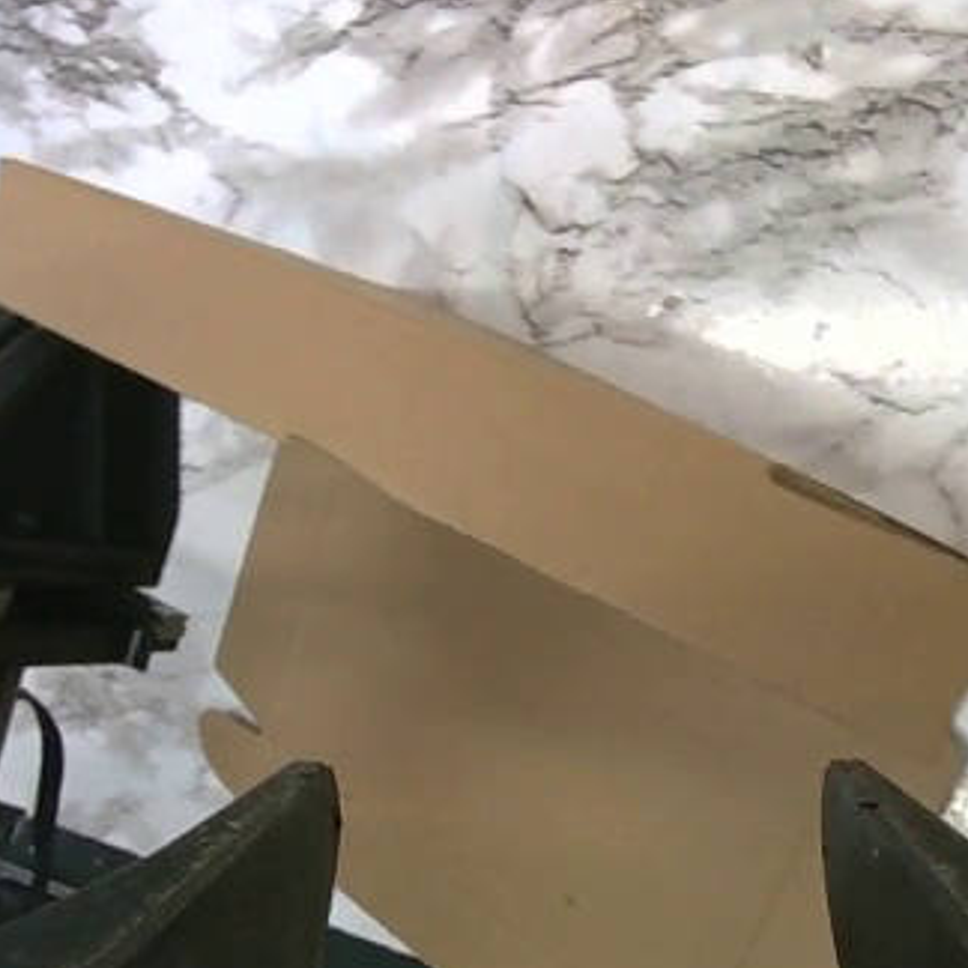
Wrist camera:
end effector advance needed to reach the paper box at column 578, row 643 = 138 mm.
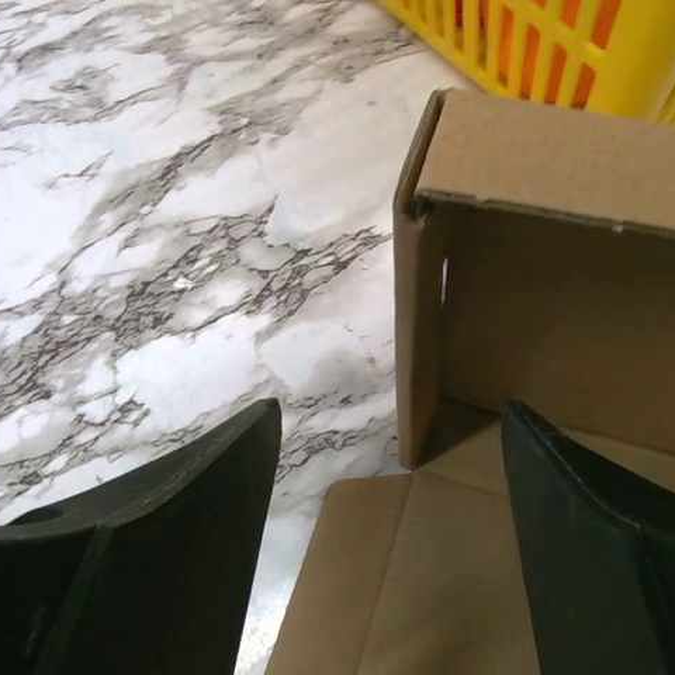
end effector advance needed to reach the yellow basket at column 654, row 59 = 102 mm.
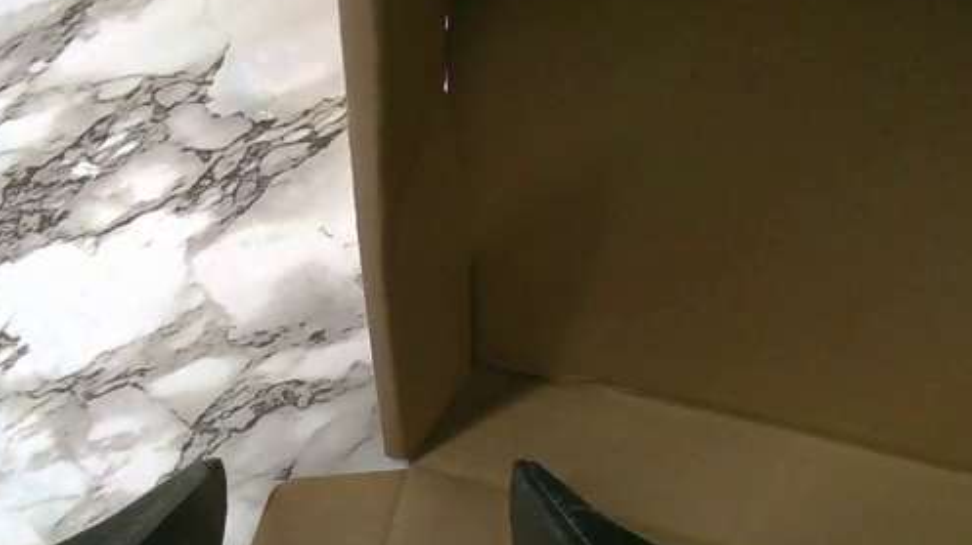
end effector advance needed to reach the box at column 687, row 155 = 20 mm.
